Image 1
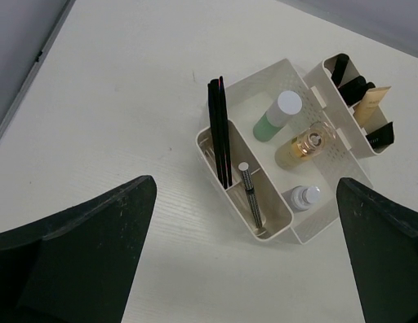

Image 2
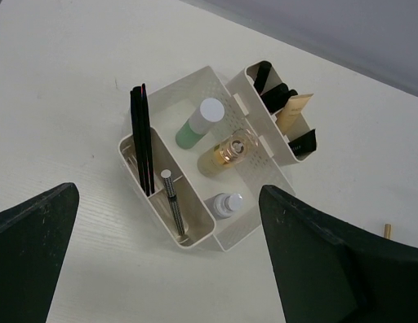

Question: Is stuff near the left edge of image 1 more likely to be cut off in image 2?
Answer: Yes

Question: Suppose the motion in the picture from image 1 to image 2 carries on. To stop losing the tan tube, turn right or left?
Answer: Left

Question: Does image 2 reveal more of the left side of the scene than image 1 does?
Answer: No

